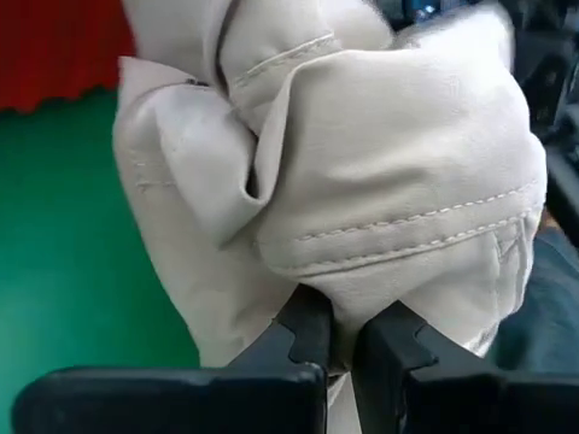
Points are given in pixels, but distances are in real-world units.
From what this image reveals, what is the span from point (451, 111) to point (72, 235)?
0.237 m

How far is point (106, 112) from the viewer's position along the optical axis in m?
0.298

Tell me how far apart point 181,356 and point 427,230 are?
0.694 feet

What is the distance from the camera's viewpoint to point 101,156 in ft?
0.918

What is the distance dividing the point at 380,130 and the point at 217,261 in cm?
5.6

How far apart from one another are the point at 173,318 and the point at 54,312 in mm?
69

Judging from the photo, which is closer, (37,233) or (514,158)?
(514,158)

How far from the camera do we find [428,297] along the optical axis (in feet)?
0.297

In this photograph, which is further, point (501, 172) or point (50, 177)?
point (50, 177)

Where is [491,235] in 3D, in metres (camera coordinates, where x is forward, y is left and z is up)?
(0.091, -0.047, -0.004)

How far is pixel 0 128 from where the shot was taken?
0.810ft

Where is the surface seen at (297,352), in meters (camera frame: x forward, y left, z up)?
(0.062, -0.001, -0.022)

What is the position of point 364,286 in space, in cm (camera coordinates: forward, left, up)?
(8.5, -1.7, -1.5)

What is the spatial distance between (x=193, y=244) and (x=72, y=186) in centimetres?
19.0

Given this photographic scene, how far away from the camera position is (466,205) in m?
0.088

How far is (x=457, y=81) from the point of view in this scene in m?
0.086

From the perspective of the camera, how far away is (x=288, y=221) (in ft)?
0.297

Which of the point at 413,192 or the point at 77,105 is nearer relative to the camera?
the point at 413,192

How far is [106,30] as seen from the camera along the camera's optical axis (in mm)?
261

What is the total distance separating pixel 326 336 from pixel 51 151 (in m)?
0.262

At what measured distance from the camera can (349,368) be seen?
0.090m
